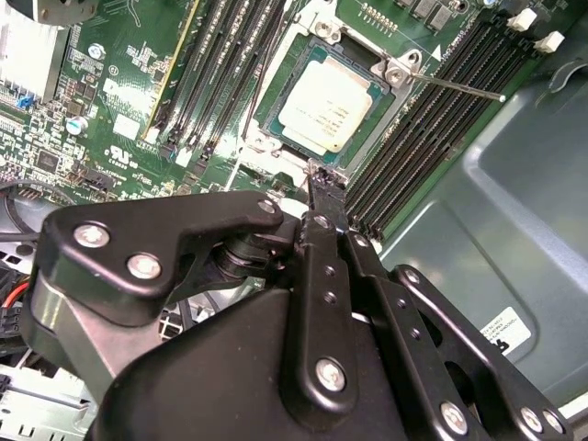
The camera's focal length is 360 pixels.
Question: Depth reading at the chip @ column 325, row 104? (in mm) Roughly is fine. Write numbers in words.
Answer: Two hundred one millimetres

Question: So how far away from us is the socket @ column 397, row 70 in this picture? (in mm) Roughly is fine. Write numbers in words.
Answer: One hundred ninety-three millimetres

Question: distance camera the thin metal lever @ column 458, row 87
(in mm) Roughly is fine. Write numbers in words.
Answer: One hundred fifty-seven millimetres

